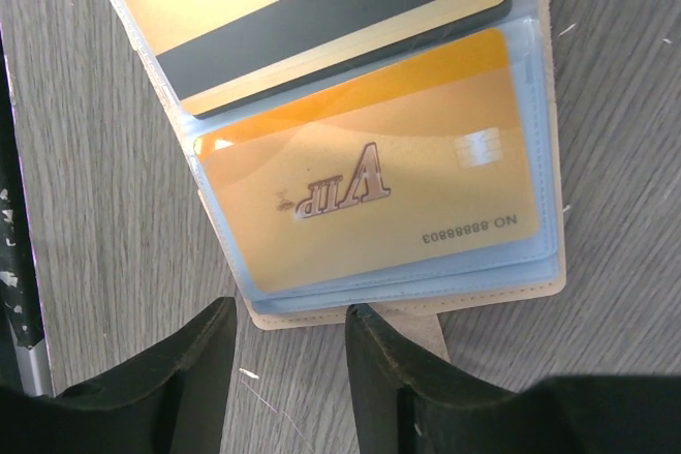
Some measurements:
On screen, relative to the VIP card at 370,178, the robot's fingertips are lower.
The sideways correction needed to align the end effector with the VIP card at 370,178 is 2 cm to the right.
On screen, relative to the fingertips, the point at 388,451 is lower.
